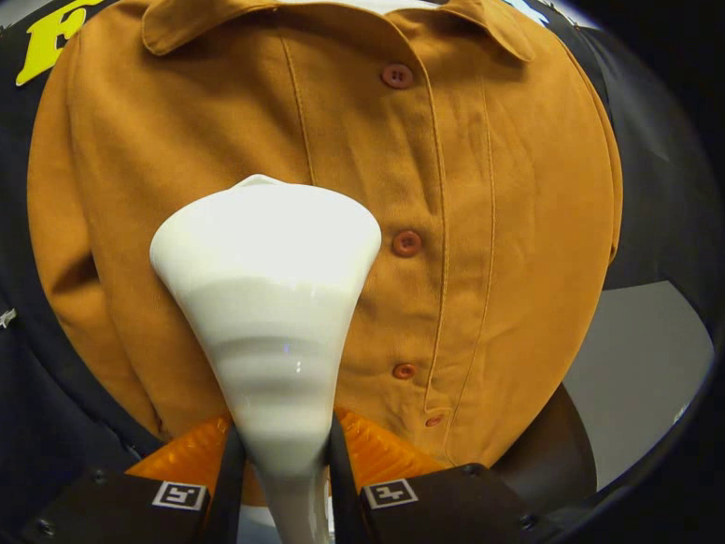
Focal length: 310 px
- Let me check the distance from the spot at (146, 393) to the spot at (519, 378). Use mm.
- approx. 292 mm
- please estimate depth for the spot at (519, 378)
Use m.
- approx. 0.216 m
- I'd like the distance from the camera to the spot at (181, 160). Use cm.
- approx. 11.2 cm
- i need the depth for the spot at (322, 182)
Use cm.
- approx. 13.1 cm
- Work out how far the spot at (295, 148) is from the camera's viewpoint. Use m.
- approx. 0.122 m
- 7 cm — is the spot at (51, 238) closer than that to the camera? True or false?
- false
